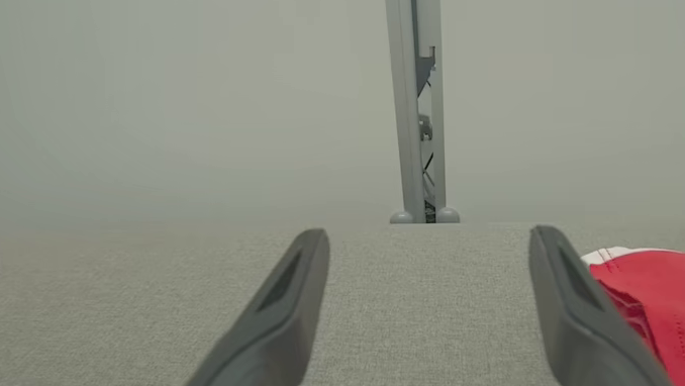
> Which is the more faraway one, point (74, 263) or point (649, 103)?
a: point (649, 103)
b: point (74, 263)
a
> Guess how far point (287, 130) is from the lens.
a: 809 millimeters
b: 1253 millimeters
a
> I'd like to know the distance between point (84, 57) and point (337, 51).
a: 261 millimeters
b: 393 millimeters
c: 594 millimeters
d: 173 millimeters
b
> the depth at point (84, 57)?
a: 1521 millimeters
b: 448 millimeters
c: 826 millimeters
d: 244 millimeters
c
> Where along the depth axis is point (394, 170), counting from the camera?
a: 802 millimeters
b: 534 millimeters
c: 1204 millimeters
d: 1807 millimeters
a
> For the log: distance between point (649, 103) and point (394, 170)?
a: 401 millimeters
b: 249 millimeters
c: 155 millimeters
a
